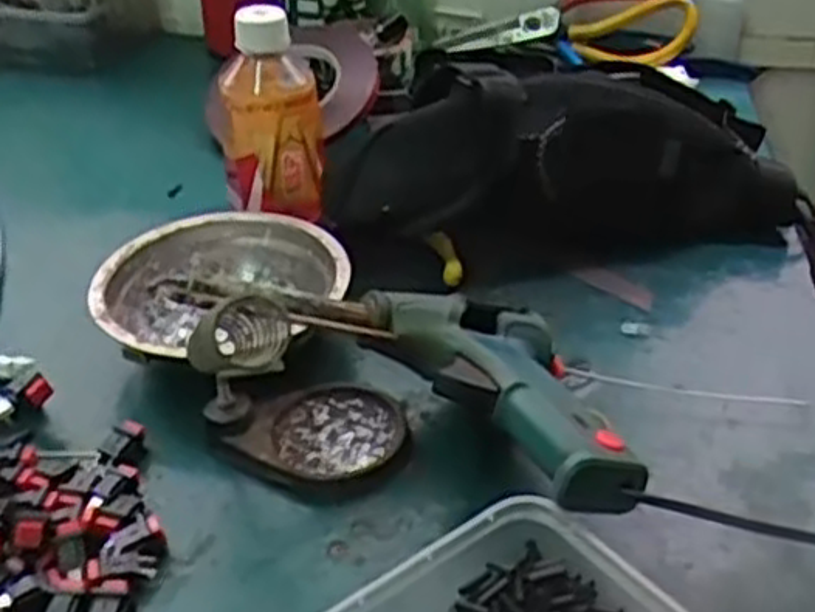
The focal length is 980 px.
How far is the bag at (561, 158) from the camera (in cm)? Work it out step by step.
Opposite edges: (324, 187), (798, 187)
Real size ≈ 28.0 cm
Size in pixels = 798 − 324 = 474 px
Depth = focal length × real size ÷ size in pixels = 980 × 28.0 ÷ 474 = 57.9 cm
